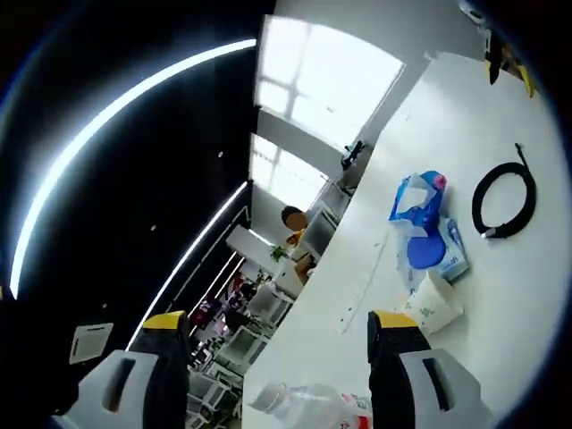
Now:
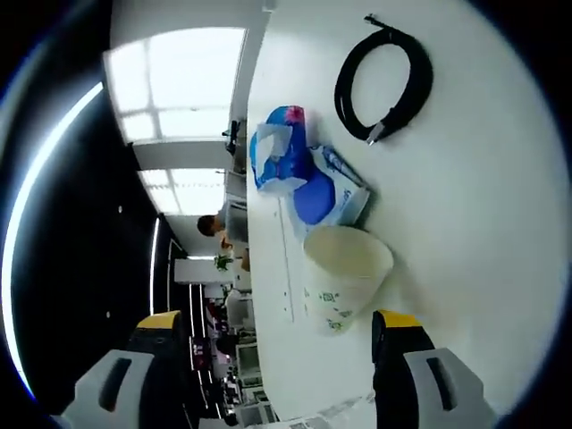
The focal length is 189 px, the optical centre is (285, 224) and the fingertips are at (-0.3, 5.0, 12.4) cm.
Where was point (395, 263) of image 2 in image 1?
[462, 315]
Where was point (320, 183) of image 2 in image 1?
[436, 242]
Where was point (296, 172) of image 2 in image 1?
[425, 225]
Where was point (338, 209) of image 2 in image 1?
[442, 266]
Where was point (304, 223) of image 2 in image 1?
[409, 265]
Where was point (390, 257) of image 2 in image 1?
[461, 309]
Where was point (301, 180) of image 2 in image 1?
[425, 232]
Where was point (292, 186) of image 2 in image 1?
[413, 233]
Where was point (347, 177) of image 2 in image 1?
[459, 249]
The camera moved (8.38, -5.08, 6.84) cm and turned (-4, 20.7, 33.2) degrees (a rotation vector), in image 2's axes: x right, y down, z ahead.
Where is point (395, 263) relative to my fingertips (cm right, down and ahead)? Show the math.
In image 1: (462, 315)
Lens distortion: too large to triangulate
Estimated depth: about 13.3 cm
Right of the camera: about 9.0 cm
Down from the camera: about 3.2 cm
Offset = (right, down, depth) - fingertips = (9.0, 3.2, 13.3) - (-0.3, 5.0, 12.4) = (9.3, -1.8, 0.9) cm
If I closed now, would that point be between the fingertips? no
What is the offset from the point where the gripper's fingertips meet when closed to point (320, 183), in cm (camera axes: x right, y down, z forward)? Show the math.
In image 1: (436, 242)
Lens distortion: too large to triangulate
Estimated depth: about 23.6 cm
Right of the camera: about 4.5 cm
Down from the camera: about -5.3 cm
Offset = (right, down, depth) - fingertips = (4.5, -5.3, 23.6) - (-0.3, 5.0, 12.4) = (4.8, -10.3, 11.2) cm
If I closed now, would that point be between the fingertips? no
